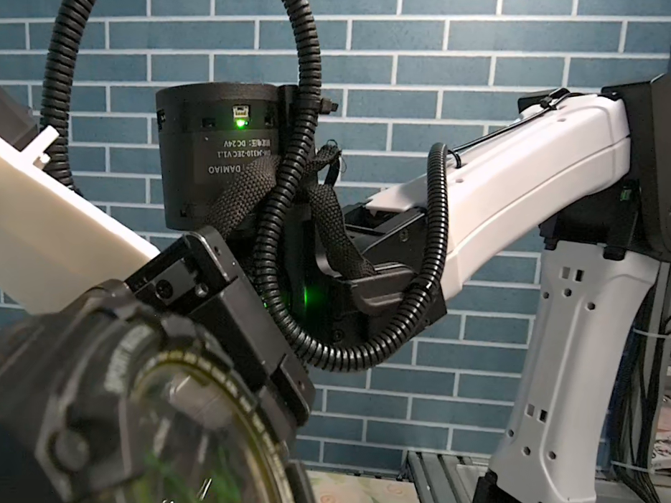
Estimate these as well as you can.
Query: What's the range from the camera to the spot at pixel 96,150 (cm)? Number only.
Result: 65.2
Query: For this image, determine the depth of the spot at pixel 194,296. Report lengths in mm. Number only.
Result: 129
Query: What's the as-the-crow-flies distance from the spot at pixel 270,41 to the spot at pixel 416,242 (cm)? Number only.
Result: 47.6
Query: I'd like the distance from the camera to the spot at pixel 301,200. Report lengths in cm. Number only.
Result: 20.4
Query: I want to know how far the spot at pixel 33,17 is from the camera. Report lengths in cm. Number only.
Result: 62.6
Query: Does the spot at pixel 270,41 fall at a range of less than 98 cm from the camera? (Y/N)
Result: Y
